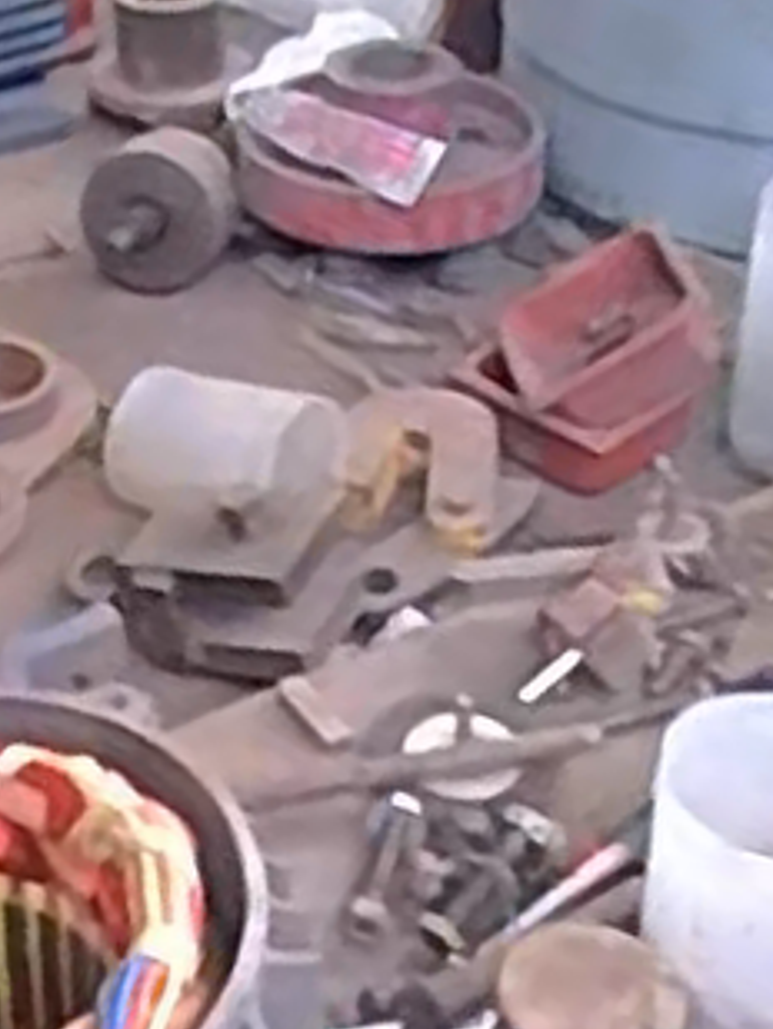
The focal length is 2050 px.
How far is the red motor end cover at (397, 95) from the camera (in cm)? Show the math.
Edge pixels: (233, 148), (545, 148)
Actual size ≈ 19.2 cm
Size in pixels = 545 − 233 = 312 px
Depth = focal length × actual size ÷ size in pixels = 2050 × 19.2 ÷ 312 = 126.2 cm
